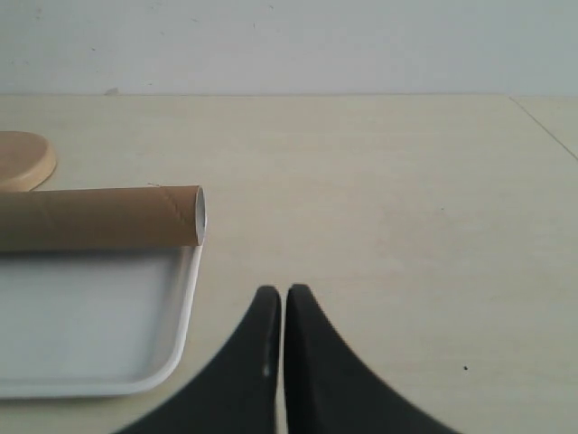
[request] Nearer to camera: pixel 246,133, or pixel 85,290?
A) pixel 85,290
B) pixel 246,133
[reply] A)
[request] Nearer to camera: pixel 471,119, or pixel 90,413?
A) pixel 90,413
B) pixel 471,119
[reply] A)
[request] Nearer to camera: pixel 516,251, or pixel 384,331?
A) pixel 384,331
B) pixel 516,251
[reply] A)
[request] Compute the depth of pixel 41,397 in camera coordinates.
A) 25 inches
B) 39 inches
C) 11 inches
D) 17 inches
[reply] C)
